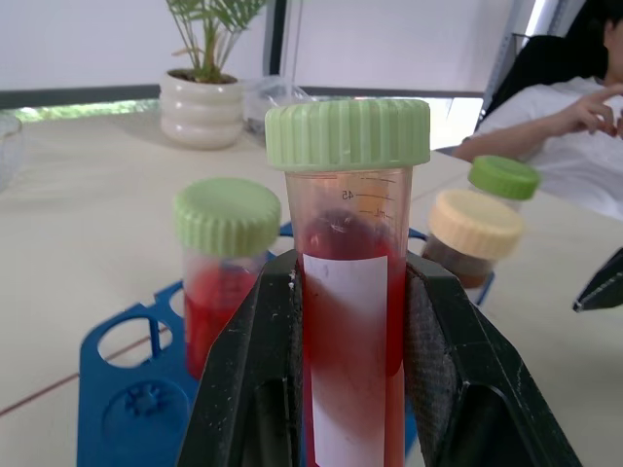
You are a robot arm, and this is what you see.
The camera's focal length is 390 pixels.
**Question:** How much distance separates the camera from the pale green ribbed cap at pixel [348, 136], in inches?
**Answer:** 2.7

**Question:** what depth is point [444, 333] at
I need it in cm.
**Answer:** 6.4

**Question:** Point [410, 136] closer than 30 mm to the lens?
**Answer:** no

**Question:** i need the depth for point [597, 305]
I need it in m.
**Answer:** 0.164

